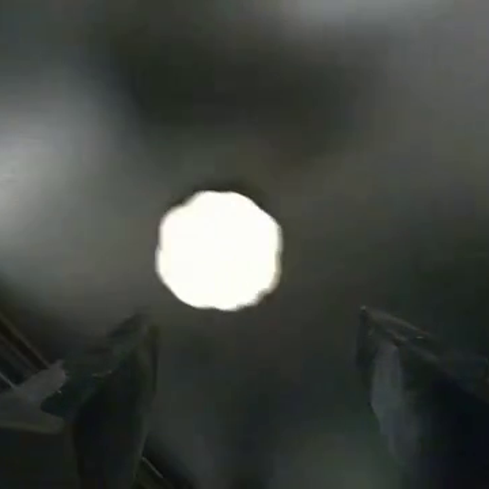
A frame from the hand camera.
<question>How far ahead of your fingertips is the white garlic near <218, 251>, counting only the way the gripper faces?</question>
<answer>4.1 centimetres</answer>
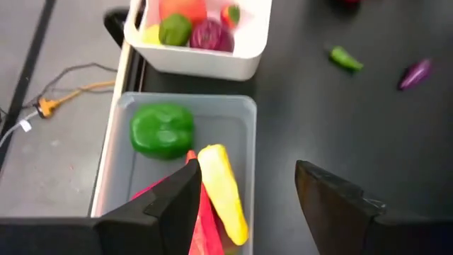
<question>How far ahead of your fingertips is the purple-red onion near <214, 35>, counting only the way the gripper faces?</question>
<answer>23.2 centimetres</answer>
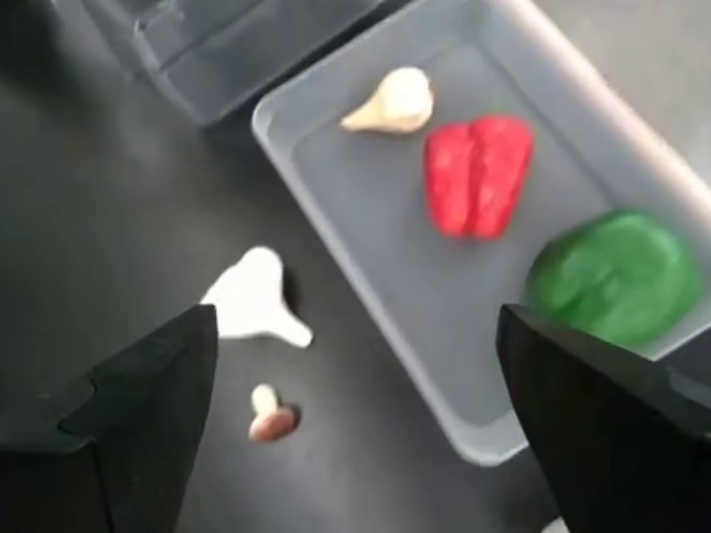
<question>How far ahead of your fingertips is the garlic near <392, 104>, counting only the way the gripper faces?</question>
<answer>27.8 centimetres</answer>
